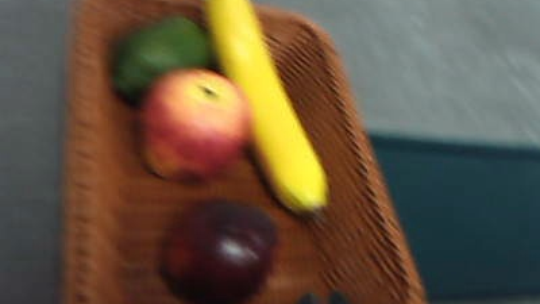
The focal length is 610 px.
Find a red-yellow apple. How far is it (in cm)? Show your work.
Location: (195, 108)
Edges: (142, 123), (250, 123)
Size in the image = 250 − 142 = 108 px
Actual size ≈ 6.6 cm
Distance = focal length × actual size / size in the image = 610 × 6.6 / 108 = 37.3 cm
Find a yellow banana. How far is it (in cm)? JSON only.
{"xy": [288, 157], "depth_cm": 41.2}
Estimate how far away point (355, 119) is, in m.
0.45
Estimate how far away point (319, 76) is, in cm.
48.4
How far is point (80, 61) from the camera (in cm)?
38.1
